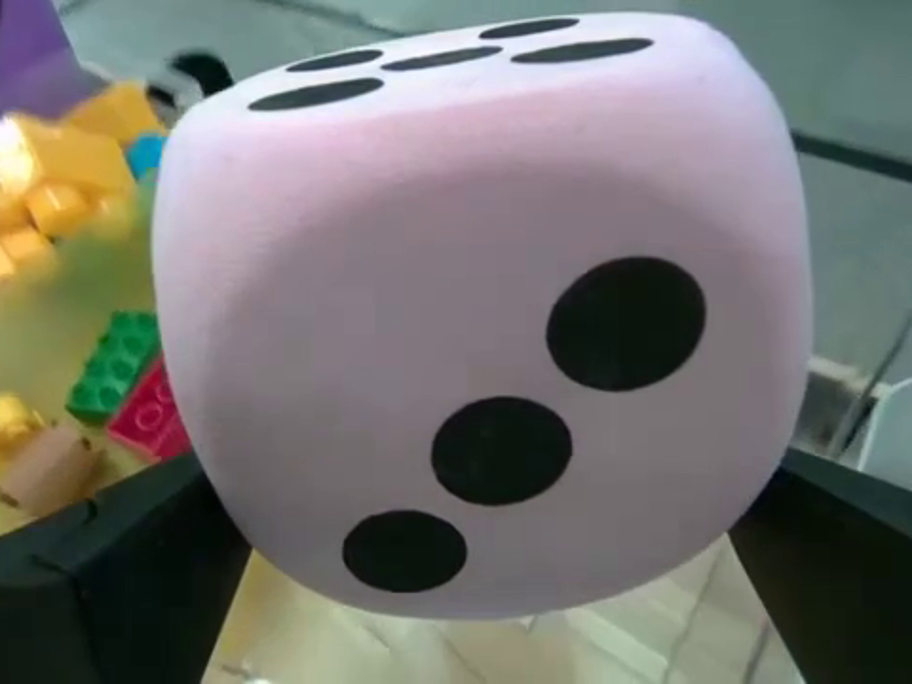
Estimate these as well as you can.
Quick one: gripper-relative move to the pink die @ (479, 228), all three components? Round it.

It needs 1 cm to the left, 5 cm up and 4 cm back.

